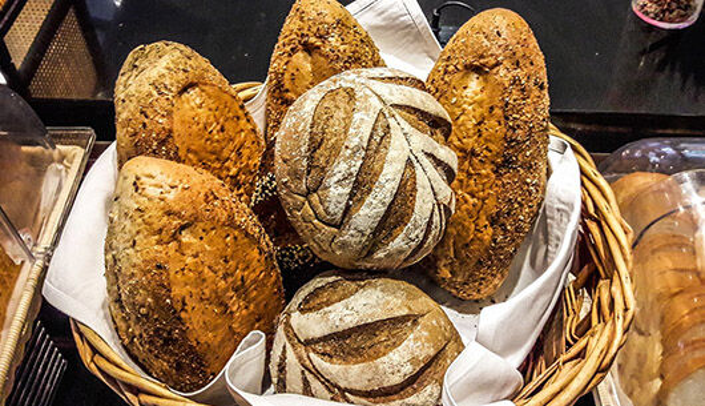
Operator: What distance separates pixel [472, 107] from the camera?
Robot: It's about 77.6 cm away.
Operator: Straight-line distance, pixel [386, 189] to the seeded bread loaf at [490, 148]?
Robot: 11.5 cm or so.
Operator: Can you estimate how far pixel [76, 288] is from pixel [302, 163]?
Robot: Estimated: 22.9 cm.
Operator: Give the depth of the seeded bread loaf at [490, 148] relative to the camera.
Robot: The depth is 76.6 cm.
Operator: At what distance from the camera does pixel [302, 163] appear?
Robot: 71.6 cm.
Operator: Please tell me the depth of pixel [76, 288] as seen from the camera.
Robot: Roughly 76.8 cm from the viewpoint.
